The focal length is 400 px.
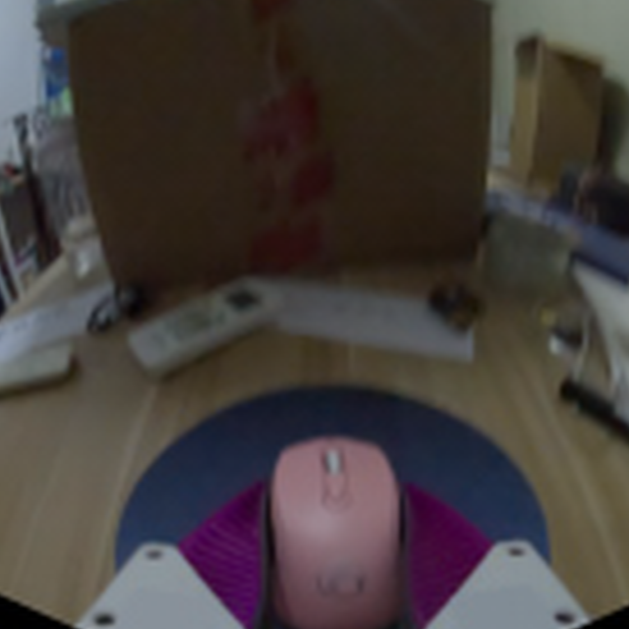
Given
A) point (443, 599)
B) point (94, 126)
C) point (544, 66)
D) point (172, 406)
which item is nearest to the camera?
point (443, 599)

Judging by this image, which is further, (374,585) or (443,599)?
(374,585)

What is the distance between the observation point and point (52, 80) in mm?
2385

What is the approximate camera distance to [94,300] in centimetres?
40.7

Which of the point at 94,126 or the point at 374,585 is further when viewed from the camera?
the point at 94,126

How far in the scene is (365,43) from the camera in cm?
29.5

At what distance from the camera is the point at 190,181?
1.135 ft

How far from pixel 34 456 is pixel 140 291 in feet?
0.668

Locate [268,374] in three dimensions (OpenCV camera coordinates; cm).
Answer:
(-3.4, 4.3, 29.0)

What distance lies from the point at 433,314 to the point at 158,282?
0.910ft

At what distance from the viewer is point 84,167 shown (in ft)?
1.056

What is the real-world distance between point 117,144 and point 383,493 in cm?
35.6

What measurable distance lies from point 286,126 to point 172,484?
0.298m

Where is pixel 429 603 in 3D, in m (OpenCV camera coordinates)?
(0.026, 0.067, 0.073)

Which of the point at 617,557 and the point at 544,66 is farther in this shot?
the point at 544,66

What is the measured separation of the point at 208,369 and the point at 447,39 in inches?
14.39

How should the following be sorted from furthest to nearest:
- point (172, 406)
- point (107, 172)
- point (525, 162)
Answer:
point (525, 162) > point (107, 172) > point (172, 406)

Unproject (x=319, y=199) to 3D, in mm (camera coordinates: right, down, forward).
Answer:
(4, -110, 374)

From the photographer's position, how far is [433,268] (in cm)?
41.6

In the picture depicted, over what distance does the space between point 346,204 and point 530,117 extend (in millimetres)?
1887

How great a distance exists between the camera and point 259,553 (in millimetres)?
98

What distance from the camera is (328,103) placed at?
0.323 m

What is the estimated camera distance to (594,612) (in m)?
0.114
